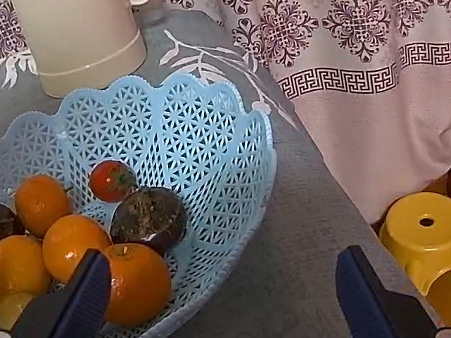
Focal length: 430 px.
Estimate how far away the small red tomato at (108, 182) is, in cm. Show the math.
Physical size ≈ 3.0 cm
Opposite edges: (93, 195), (129, 166)
Apparent size = √((129 - 93)² + (195 - 166)²) = 46 px
Distance = focal length · physical size / apparent size = 430 · 3.0 / 46 = 28.0 cm
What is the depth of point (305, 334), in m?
0.16
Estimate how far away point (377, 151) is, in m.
0.92
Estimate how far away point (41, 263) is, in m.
0.21
